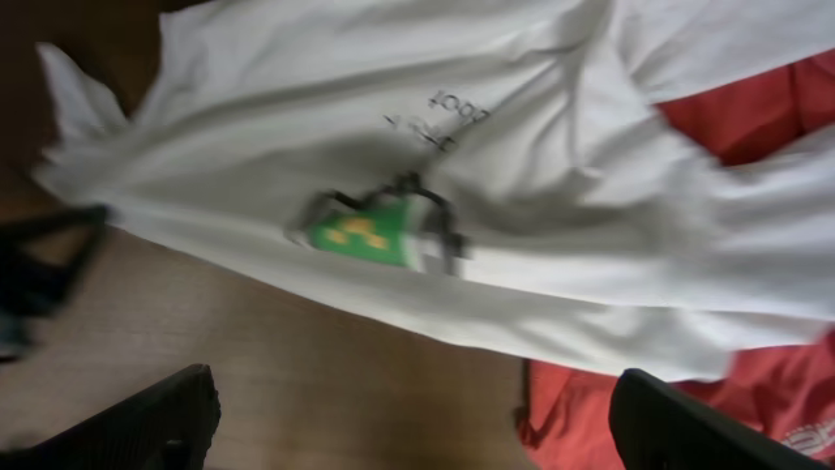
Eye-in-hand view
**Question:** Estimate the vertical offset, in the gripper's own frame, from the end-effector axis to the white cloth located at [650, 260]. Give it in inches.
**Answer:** Down by 2.3 inches.

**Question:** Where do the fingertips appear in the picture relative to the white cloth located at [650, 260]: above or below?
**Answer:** Below.

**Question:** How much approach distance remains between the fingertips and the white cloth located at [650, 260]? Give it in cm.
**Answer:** Approximately 17.0 centimetres.

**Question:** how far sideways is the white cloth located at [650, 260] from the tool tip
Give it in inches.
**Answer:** Right by 6.0 inches.

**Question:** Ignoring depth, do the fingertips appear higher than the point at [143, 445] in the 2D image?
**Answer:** Yes.

